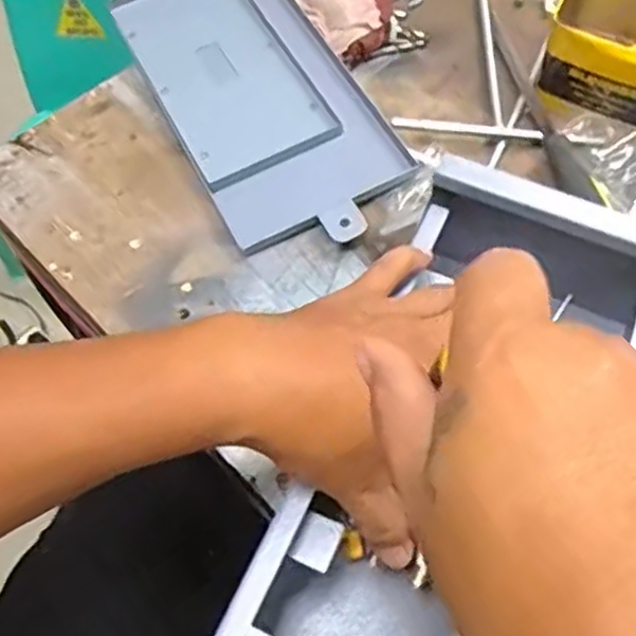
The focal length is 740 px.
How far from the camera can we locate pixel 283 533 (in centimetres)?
36.8

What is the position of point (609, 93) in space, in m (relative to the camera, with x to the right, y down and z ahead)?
(0.246, -0.190, 0.594)

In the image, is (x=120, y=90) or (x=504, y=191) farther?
(x=120, y=90)

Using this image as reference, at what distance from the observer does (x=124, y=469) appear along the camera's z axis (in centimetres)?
34.5

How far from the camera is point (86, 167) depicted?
1.986 ft

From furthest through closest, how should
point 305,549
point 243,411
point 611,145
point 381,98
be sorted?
point 381,98 > point 611,145 > point 305,549 > point 243,411

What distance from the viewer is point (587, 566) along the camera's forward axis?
0.547 ft

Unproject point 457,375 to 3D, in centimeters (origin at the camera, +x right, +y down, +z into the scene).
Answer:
(3.7, 1.5, 19.2)

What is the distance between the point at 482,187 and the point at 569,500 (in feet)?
1.024

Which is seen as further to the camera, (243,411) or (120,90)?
(120,90)

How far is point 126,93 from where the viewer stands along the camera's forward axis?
0.631m

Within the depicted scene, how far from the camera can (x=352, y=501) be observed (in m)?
0.370

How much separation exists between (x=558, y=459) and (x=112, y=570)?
1.646ft

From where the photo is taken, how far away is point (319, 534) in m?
0.385

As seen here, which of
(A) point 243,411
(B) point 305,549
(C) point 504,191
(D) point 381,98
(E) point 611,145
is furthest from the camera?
(D) point 381,98

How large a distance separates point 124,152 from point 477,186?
1.010 feet

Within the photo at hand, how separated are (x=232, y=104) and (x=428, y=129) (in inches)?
6.79

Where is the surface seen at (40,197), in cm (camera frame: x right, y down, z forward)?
(-22.0, -9.7, 59.9)

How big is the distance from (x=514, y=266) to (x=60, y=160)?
50.3cm

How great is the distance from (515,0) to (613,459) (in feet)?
2.076

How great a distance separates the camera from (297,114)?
0.611m

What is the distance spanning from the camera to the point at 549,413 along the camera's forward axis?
17.7 cm

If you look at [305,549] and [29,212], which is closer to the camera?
[305,549]
